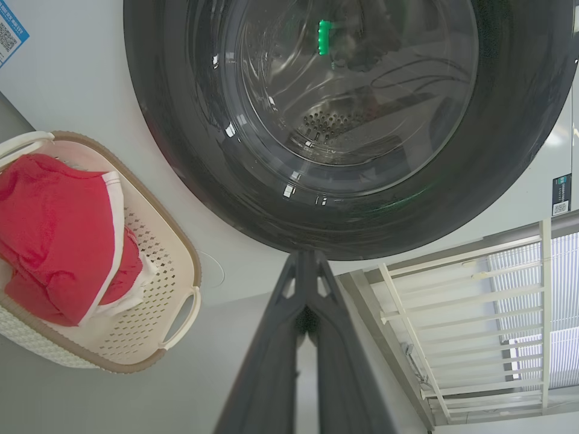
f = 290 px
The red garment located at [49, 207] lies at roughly 33.3cm from the camera.
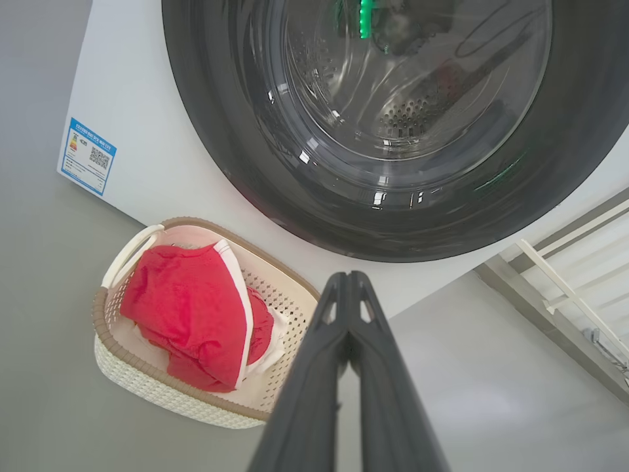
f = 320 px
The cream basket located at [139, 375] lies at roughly 31.8cm from the camera.
